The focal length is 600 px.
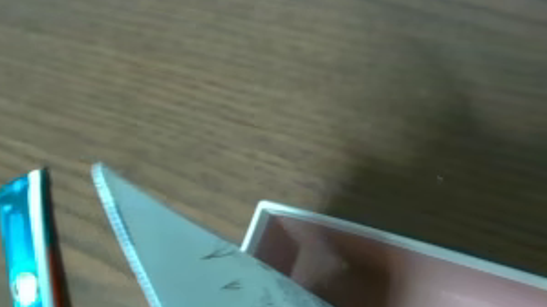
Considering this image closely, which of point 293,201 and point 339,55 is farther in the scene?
point 339,55

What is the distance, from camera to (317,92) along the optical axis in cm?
32.4

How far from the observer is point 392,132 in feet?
1.015

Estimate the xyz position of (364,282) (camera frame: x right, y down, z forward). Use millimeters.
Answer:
(44, 63, 286)

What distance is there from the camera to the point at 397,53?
323 millimetres

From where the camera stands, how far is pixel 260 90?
0.331 meters

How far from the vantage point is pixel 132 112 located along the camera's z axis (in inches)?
13.50

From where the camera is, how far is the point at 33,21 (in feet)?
1.238

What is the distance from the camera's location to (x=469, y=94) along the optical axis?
1.011 feet

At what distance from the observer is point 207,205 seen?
316mm

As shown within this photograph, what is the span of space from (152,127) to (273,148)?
72mm

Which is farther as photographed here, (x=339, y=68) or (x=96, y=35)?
(x=96, y=35)

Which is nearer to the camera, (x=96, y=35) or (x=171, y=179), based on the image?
(x=171, y=179)

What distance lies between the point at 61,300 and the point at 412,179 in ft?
0.649

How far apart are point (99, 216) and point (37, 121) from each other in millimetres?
75

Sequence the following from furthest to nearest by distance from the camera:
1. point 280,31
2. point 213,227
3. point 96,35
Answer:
point 96,35 → point 280,31 → point 213,227

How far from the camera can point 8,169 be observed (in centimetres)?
34.7

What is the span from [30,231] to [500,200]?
24.4cm

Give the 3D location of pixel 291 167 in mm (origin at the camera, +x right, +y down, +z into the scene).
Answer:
(9, 8, 314)

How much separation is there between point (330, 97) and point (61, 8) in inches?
7.16

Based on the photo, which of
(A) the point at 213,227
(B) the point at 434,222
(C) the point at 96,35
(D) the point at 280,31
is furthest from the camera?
(C) the point at 96,35

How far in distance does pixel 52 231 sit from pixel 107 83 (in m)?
0.092

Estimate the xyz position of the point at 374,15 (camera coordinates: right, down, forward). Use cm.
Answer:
(5.4, -7.3, 33.2)
